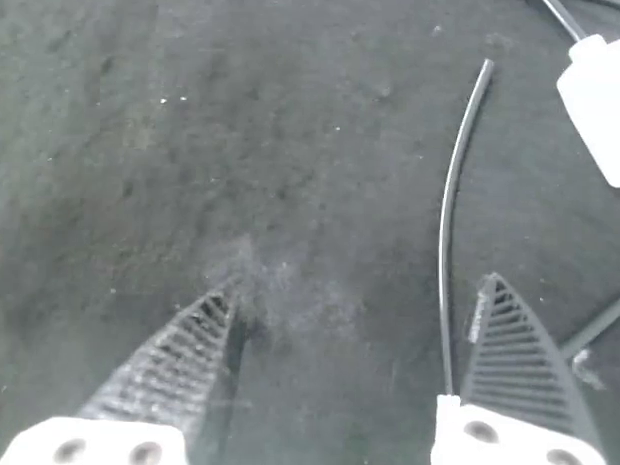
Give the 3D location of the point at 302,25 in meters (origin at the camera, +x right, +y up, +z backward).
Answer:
(-0.003, 0.089, -0.194)

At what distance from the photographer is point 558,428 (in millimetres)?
82

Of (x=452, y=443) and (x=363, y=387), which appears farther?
(x=363, y=387)

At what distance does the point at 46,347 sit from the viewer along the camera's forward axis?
176 millimetres

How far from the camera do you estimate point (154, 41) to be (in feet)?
0.648

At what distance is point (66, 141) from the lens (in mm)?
191

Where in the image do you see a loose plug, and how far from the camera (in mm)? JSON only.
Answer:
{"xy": [598, 110], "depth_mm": 172}

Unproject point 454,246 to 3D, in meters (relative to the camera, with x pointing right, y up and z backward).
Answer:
(0.054, -0.005, -0.171)

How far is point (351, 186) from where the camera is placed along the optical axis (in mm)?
179

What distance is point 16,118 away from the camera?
195mm

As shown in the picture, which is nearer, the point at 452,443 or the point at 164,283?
the point at 452,443

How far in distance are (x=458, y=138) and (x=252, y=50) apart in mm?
94

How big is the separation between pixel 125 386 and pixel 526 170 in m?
0.156

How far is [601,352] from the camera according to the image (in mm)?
160

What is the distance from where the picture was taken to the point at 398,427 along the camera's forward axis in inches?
6.31

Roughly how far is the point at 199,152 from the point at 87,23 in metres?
0.083

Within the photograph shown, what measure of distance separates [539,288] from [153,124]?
0.164m

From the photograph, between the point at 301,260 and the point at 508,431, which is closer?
the point at 508,431
